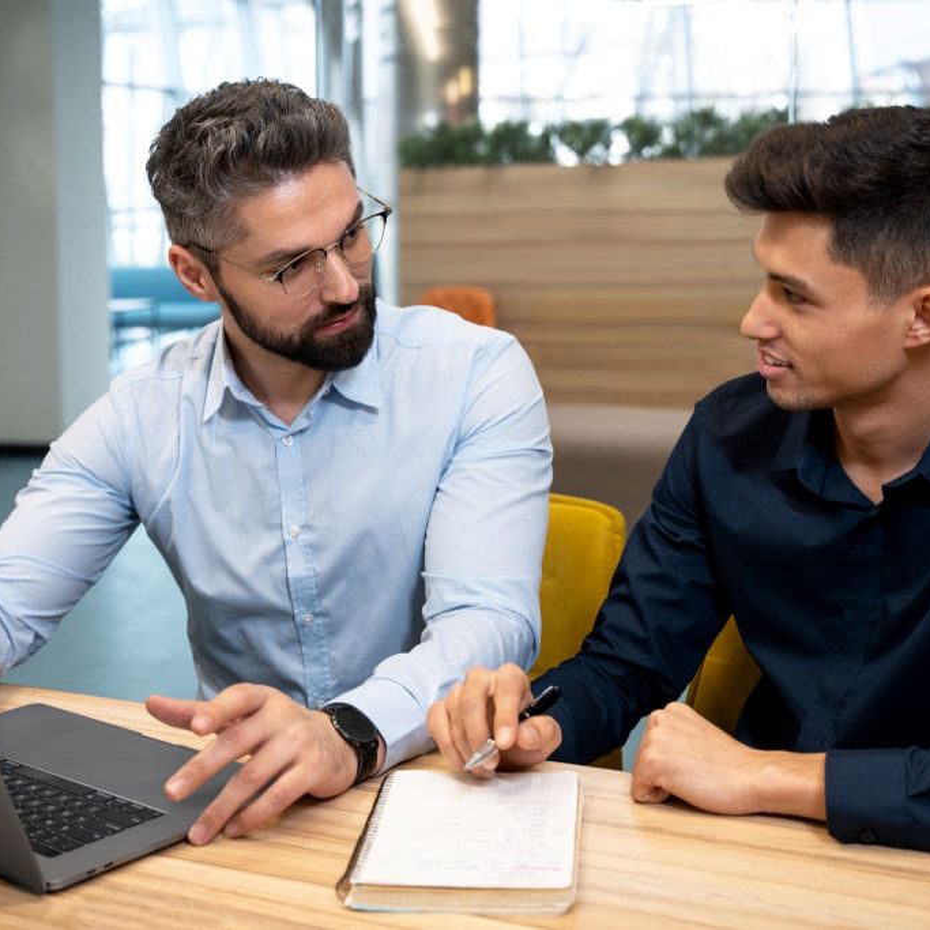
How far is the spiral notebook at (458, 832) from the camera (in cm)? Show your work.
Opposite edges: (337, 883), (577, 886)
Physical size: about 20.8 cm
Size in the image = sqrt((577 - 337)^2 + (886 - 883)^2) = 240 px
Focal length: about 1390 px
Distance from the camera = focal length * physical size / size in the image = 1390 * 20.8 / 240 = 120.5 cm
